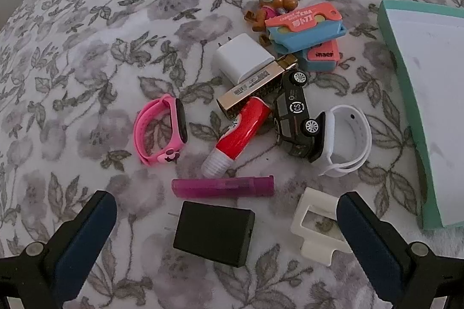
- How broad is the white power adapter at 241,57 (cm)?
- 4.3 centimetres.
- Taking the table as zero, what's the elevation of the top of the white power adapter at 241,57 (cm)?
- 2.5 centimetres.
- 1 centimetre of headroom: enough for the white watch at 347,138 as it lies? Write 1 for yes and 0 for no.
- 0
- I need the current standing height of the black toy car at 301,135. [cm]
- 3.2 centimetres.
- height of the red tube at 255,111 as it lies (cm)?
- 2.2 centimetres.
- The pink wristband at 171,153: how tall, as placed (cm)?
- 1.8 centimetres.
